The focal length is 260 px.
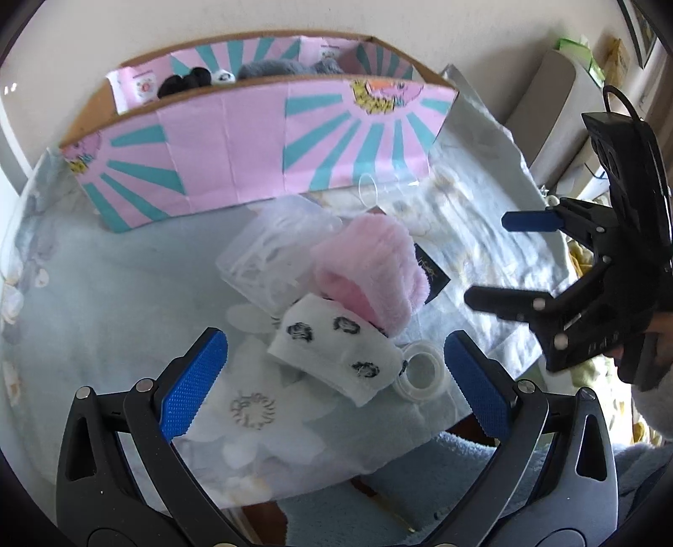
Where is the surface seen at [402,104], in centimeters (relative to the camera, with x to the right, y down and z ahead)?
(4.9, -11.7, 16.6)

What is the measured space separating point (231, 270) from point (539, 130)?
572 millimetres

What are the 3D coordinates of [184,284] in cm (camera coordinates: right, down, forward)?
(-10.8, 1.7, 16.0)

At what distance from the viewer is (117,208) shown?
0.137 m

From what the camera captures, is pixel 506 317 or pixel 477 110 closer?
pixel 506 317

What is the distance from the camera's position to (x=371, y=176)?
0.224 metres

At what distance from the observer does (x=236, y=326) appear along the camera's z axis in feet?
0.505

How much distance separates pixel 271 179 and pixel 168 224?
94 mm

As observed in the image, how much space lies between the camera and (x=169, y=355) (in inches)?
5.28

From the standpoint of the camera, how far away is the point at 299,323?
147 mm

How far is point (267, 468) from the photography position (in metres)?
0.111

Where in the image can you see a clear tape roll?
(420, 370)

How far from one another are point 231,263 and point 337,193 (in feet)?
0.354

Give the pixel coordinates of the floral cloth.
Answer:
(105, 294)

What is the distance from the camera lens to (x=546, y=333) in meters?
0.099

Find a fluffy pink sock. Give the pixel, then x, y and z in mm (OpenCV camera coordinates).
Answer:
[370,274], at (19, 8, 144)

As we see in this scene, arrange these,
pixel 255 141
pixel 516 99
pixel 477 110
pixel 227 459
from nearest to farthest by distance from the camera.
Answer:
1. pixel 227 459
2. pixel 255 141
3. pixel 477 110
4. pixel 516 99

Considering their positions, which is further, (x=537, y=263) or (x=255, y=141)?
(x=537, y=263)

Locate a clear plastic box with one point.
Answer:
(274, 252)

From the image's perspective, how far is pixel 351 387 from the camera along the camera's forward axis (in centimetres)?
13.9

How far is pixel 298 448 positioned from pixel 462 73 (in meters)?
0.536
